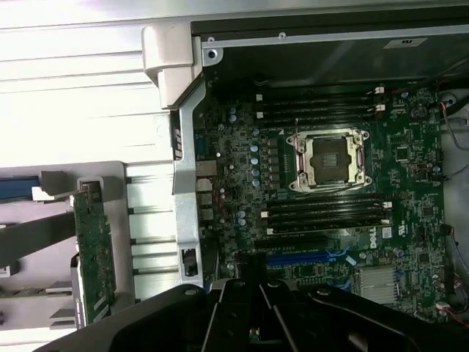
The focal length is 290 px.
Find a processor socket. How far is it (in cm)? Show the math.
Position in the image: (330, 155)
Edges: (296, 162), (364, 158)
Apparent span = √((364 - 296)² + (162 - 158)²) = 68 px
True span ≈ 8.3 cm
Depth = focal length × true span / apparent span = 290 × 8.3 / 68 = 35.4 cm
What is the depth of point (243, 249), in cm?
35.5
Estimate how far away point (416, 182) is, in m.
0.356
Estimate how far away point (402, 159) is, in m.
0.354
